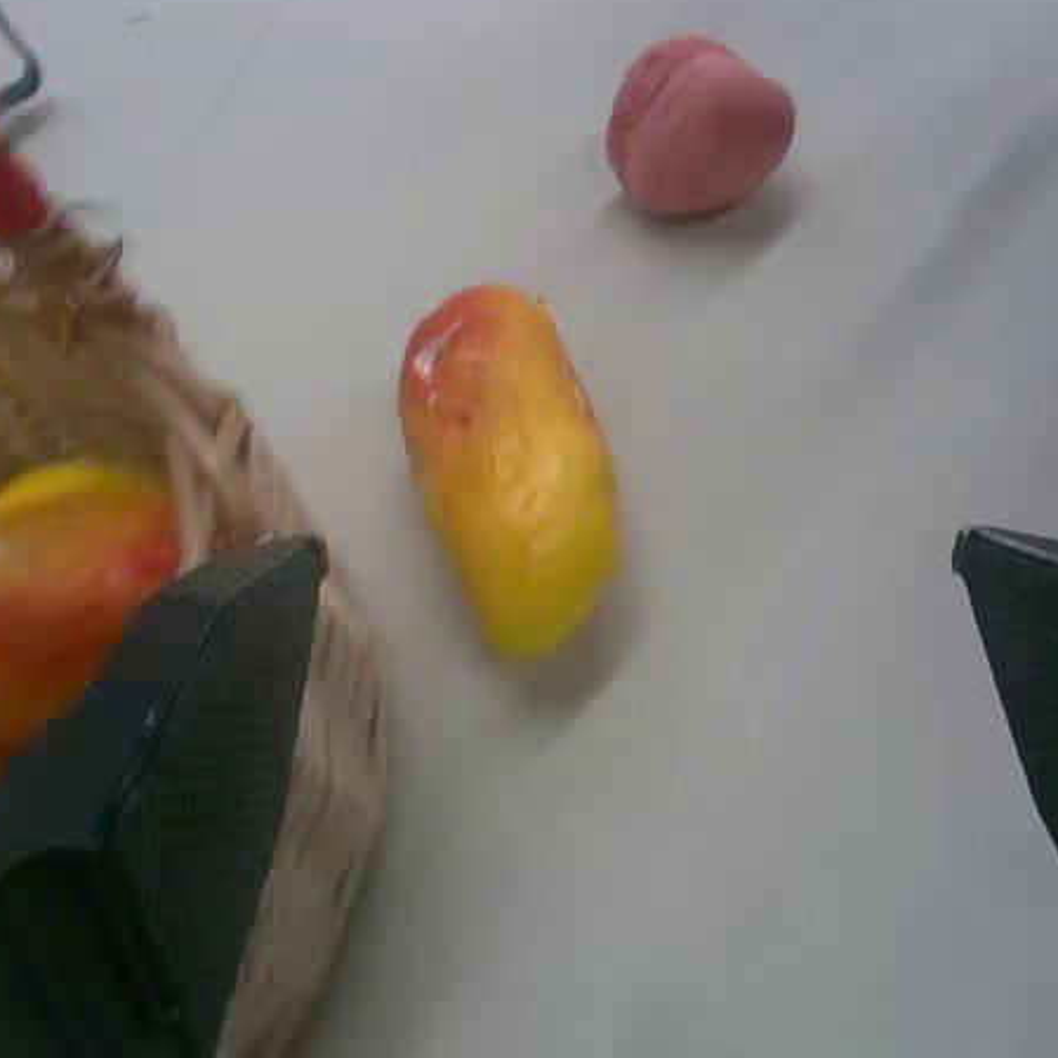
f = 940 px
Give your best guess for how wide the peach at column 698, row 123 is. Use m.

0.061

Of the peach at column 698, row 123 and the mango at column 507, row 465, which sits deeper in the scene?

peach

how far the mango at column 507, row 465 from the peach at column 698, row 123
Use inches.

6.0

